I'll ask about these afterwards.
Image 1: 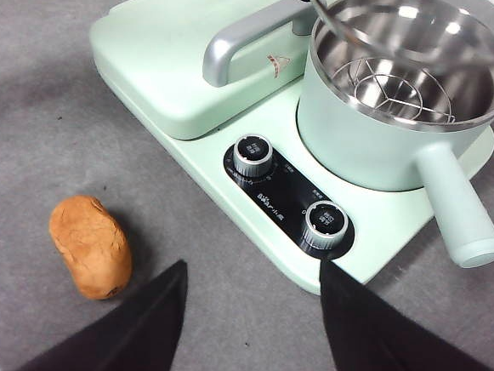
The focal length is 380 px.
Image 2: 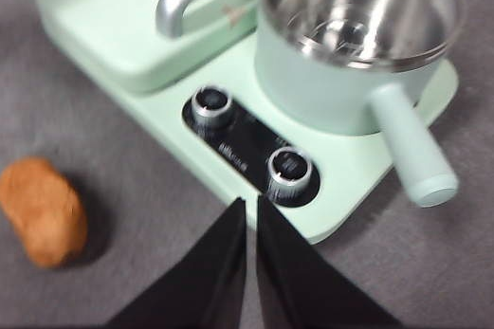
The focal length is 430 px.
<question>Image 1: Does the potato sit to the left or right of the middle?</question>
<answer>Left.</answer>
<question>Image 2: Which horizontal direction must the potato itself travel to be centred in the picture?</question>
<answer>Right.</answer>
